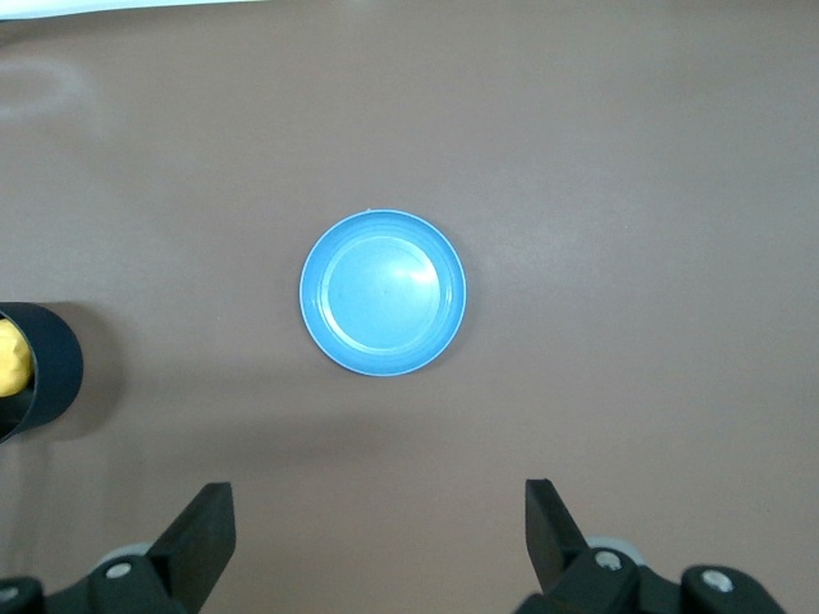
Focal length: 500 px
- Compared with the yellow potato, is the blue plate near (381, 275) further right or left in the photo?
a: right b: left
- a
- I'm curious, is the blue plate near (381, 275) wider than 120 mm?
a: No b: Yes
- b
